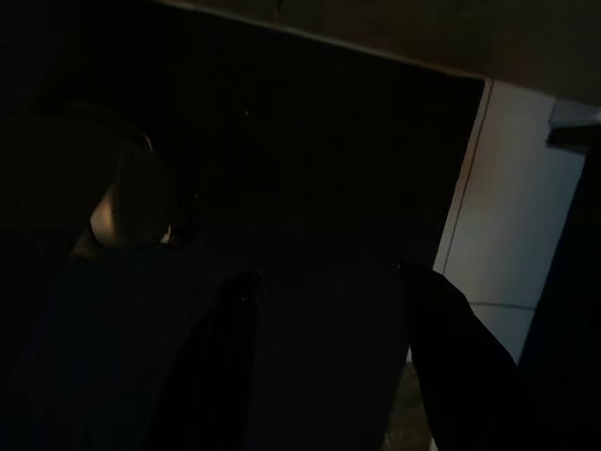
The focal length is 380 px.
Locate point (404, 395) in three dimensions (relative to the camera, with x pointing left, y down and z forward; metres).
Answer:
(-0.212, 0.359, 0.778)

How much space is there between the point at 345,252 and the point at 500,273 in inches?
13.48

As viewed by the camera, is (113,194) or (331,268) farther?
(331,268)

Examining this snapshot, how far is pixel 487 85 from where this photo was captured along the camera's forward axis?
66.7 cm

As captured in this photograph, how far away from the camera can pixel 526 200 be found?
748 mm

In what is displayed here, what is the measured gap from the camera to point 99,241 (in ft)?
0.850

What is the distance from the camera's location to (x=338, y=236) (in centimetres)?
67.7

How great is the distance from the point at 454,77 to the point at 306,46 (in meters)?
0.261

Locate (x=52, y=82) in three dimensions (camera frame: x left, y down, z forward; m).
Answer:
(0.347, -0.192, 0.529)

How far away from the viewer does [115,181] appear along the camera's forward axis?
0.813 feet

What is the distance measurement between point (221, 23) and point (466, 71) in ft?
1.256

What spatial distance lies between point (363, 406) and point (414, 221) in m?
0.387

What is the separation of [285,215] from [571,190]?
582 mm

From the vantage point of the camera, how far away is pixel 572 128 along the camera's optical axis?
69.4 centimetres

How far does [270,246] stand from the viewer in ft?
2.171

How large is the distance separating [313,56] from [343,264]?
1.164ft

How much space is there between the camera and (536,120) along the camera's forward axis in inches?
27.97

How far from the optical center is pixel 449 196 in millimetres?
704

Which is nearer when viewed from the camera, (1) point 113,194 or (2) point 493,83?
(1) point 113,194

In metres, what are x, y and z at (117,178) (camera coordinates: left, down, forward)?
(0.122, -0.027, 0.253)
